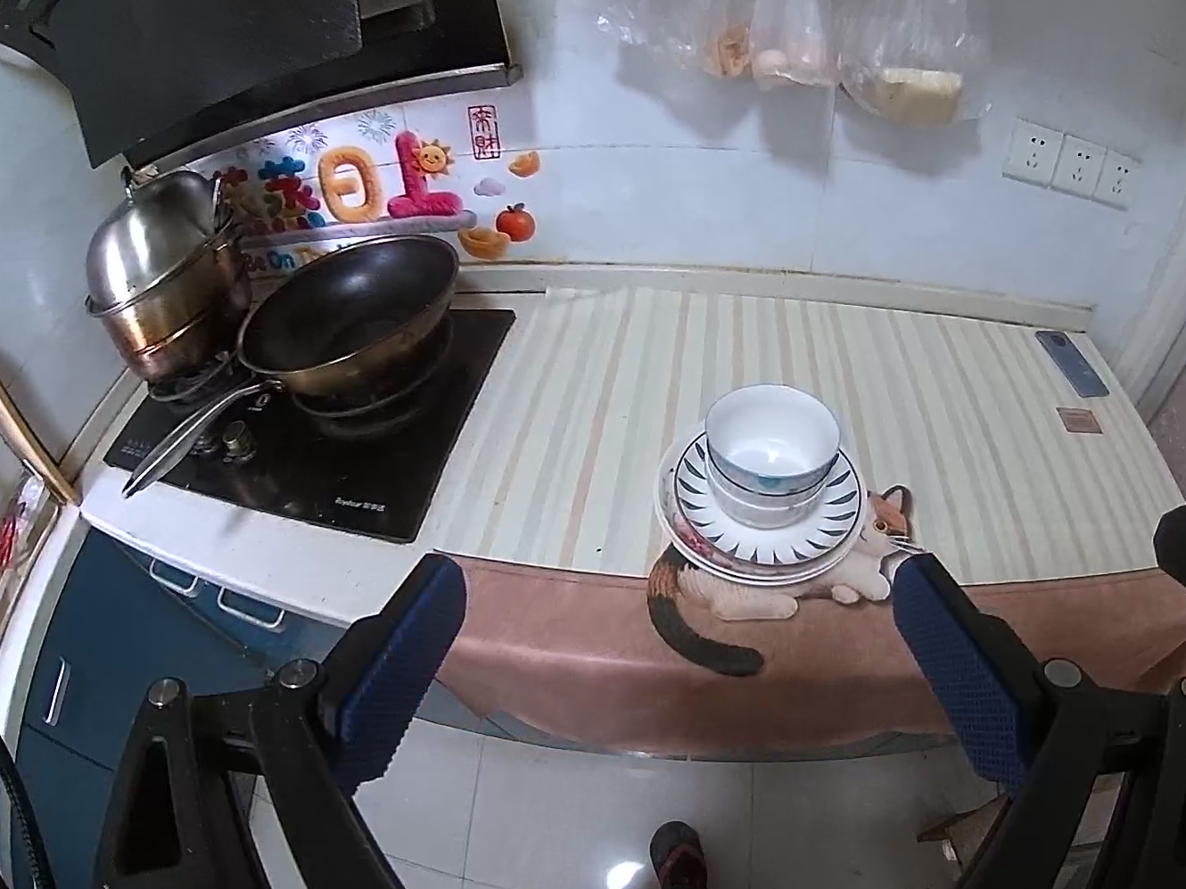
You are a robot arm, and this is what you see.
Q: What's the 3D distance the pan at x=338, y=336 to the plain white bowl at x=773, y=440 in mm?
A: 593 mm.
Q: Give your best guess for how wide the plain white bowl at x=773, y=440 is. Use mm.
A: 117 mm.
